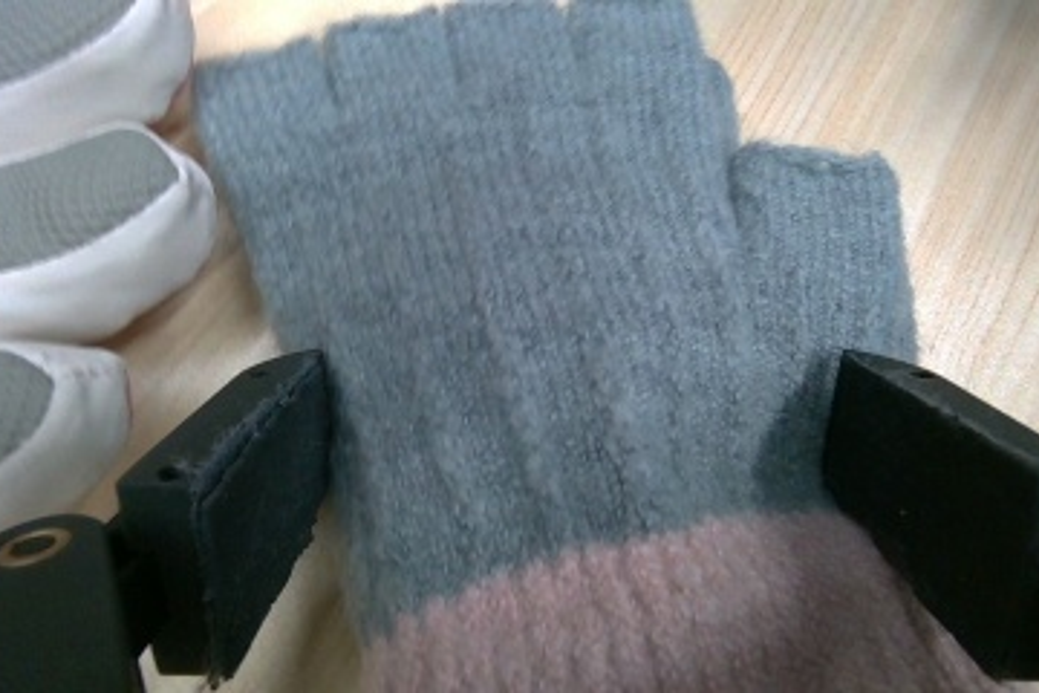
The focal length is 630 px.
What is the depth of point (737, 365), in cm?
9.1
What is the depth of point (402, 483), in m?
0.085
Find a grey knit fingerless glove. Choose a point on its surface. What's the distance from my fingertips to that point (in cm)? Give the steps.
Where the fingertips would meet: pixel (575, 388), depth ≈ 11.4 cm
Grey knit fingerless glove: pixel (561, 290), depth ≈ 9.1 cm
Ahead = object depth - fingertip depth = 9.1 - 11.4 = -2.3 cm
Right of the fingertips ≈ -0.4 cm
Down from the fingertips ≈ -1.6 cm
Straight-line distance = √(ahead² + right² + down²) = √((-2.3)² + (-0.4)² + (-1.6)²) = 2.8 cm
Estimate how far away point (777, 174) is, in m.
0.101
